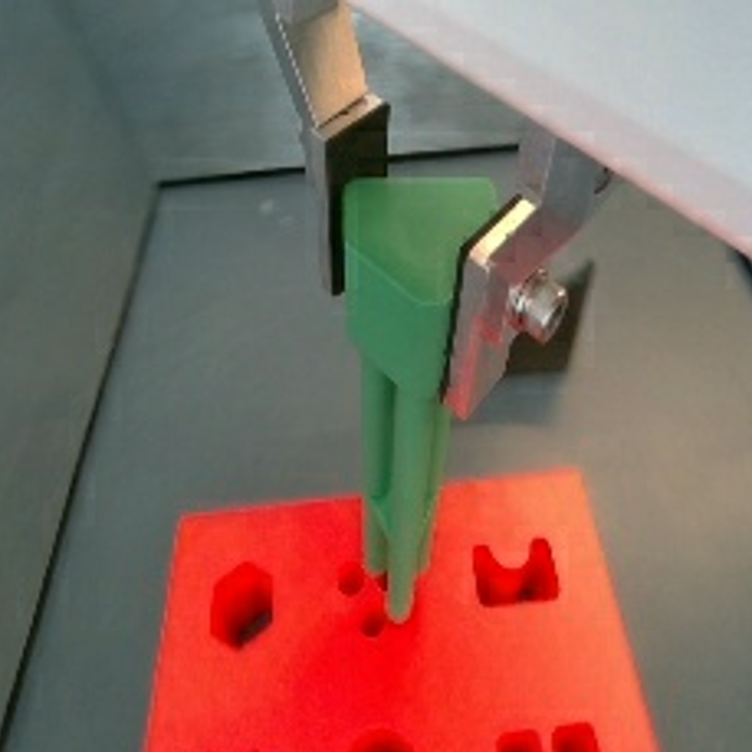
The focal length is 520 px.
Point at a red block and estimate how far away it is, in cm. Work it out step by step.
Location: (510, 697)
Edge pixels: (159, 656), (632, 656)
Size in the image = 632 − 159 = 473 px
Real size ≈ 22.7 cm
Depth = focal length × real size / size in the image = 520 × 22.7 / 473 = 25.0 cm
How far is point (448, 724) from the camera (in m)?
0.230
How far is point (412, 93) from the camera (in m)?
0.504
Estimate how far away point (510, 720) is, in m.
0.229
